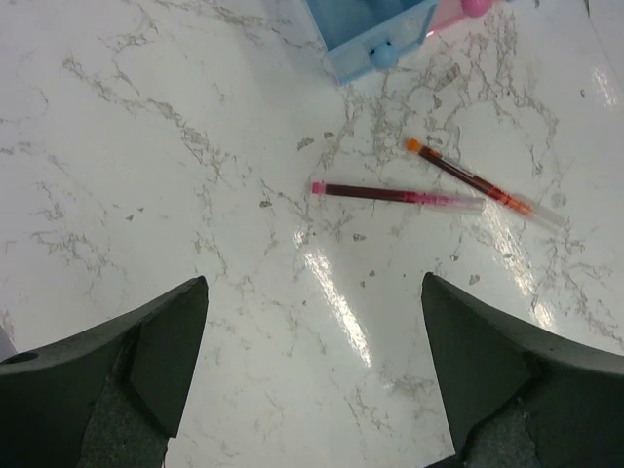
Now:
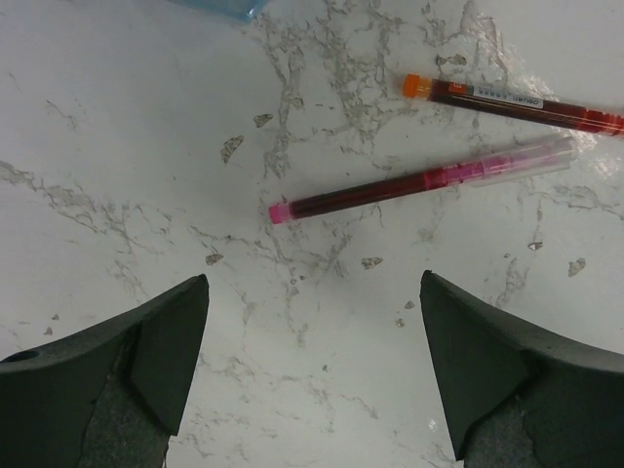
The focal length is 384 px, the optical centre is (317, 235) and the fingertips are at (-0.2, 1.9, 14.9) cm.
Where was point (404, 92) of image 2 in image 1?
[406, 146]
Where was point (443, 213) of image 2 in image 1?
[408, 221]
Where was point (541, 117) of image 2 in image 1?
[471, 182]
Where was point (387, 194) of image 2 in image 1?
[381, 197]
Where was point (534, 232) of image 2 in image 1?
[455, 249]
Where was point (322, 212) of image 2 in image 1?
[342, 195]
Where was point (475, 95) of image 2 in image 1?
[442, 159]
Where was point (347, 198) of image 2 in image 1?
[359, 192]
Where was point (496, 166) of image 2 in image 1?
[443, 200]
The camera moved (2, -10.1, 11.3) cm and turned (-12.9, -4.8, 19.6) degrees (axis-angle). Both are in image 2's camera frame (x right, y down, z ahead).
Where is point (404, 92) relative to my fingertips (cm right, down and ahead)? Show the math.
In image 1: (406, 146)
Lens distortion: small
Corrected for the turn = (406, 146) rotated by (12.9, 4.8, -19.6) degrees = (395, 12)
Disparity in y = 12 - 92 = -80 px
Pixels from centre = 12 - 235 = -223 px
Depth = (focal length * move down - pixels from centre * move ahead) / disparity = (384 * (-10.1) - (-223) * 11.3) / (-80) = (-3878.4 - (-2519.9)) / (-80) = -1358.5 / (-80) = 17.0 cm
Right of the camera = (x - centre x) * depth / focal length = (404 - 317) * 17.0 / 384 = 3.9 cm
Down from the camera = (y - centre y) * depth / focal length = (92 - 235) * 17.0 / 384 = -6.3 cm
From the fingertips = (right, down, depth) - fingertips = (3.9, -6.3, 17.0) - (-0.2, 1.9, 14.9) = (4.1, -8.2, 2.1) cm
Between the fingers? no
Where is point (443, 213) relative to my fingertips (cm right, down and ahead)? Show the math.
In image 1: (408, 221)
Lens distortion: small
Corrected for the turn = (408, 221) rotated by (12.9, 4.8, -19.6) degrees = (421, 94)
Disparity in y = 94 - 213 = -119 px
Pixels from centre = 94 - 235 = -141 px
Depth = (focal length * move down - pixels from centre * move ahead) / disparity = (384 * (-10.1) - (-141) * 11.3) / (-119) = (-3878.4 - (-1593.3)) / (-119) = -2285.1 / (-119) = 19.2 cm
Right of the camera = (x - centre x) * depth / focal length = (443 - 317) * 19.2 / 384 = 6.3 cm
Down from the camera = (y - centre y) * depth / focal length = (213 - 235) * 19.2 / 384 = -1.1 cm
From the fingertips = (right, down, depth) - fingertips = (6.3, -1.1, 19.2) - (-0.2, 1.9, 14.9) = (6.5, -3.0, 4.3) cm
Between the fingers? no
